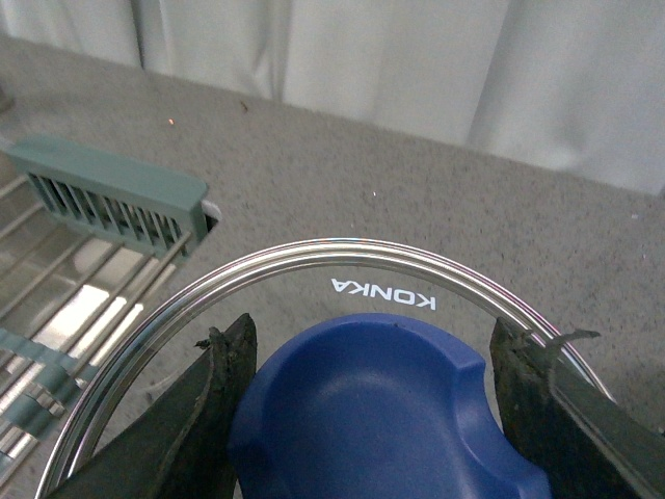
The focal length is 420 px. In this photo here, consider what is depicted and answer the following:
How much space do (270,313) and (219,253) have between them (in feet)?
0.220

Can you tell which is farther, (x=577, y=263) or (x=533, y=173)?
(x=533, y=173)

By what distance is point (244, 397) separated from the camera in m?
0.080

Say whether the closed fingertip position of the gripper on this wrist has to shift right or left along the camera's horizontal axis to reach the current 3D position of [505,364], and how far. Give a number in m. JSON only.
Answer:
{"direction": "right", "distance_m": 0.028}

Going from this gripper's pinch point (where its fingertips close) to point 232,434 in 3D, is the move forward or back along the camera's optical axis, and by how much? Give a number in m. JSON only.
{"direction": "back", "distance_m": 0.027}

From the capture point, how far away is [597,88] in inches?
13.60

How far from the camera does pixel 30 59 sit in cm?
50.0

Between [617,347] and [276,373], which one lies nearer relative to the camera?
[276,373]

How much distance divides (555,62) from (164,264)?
1.208 feet

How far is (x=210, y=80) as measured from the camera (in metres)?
0.471

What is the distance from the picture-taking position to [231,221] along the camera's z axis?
327mm

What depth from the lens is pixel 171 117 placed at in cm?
42.6

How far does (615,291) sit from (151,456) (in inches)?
13.32

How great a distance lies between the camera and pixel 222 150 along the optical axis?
1.287 feet

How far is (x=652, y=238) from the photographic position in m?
0.345

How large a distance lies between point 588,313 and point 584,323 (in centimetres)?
1.1

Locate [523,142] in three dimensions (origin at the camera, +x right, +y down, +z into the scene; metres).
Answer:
(0.188, -0.111, 0.405)

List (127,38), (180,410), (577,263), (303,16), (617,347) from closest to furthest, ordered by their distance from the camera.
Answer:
(180,410) < (617,347) < (577,263) < (303,16) < (127,38)

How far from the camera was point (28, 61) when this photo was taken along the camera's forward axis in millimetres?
496

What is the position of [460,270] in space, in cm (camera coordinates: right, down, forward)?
(4.4, 0.5, 14.3)

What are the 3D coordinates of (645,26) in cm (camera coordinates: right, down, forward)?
(23.2, -17.0, 30.5)

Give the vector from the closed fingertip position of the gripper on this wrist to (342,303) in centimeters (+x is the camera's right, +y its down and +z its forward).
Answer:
(-0.3, 1.3, 17.7)

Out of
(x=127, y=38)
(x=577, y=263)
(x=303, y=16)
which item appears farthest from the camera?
(x=127, y=38)

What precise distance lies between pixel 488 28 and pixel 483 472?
1.192 feet

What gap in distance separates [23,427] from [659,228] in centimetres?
49.3

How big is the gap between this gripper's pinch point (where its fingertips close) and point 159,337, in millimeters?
71

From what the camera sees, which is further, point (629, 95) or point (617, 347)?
point (629, 95)
